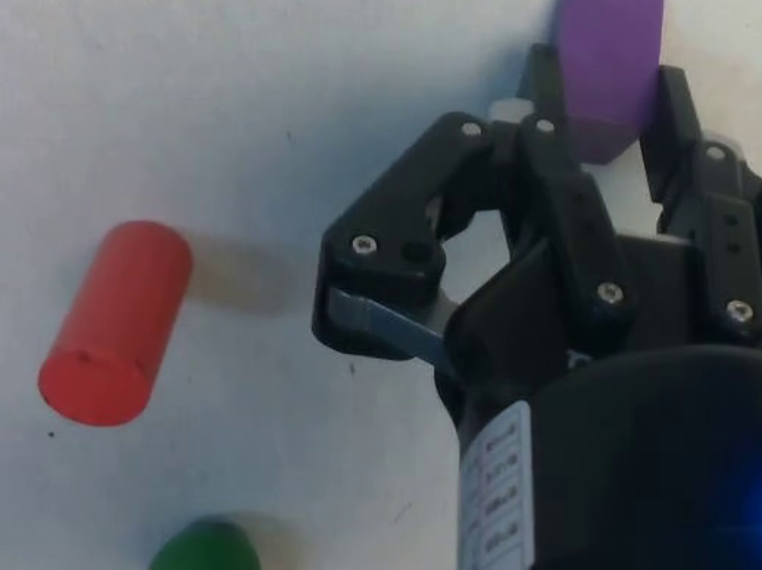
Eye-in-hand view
For the red cylinder located at (99, 370) to be kept by the crop, which half of the frame should be trimmed off, right or left?
Right.
If one arm comes in from the left edge of the photo and another from the right, which arm is farther from the green ball, right or left?
Right.
Scrolling through this picture from its lower end, which of the red cylinder located at (99, 370) or the green ball do you come across first?
The green ball.
If you slide a sheet of paper down over the printed photo from its top edge, which of the red cylinder located at (99, 370) or the green ball gets hidden first?
The red cylinder.
